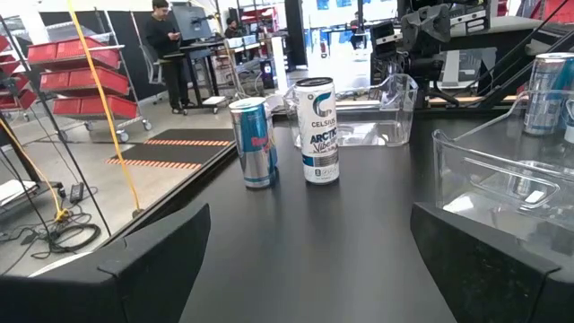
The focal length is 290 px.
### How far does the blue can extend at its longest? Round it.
15 centimeters.

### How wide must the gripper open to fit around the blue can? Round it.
6 centimeters.

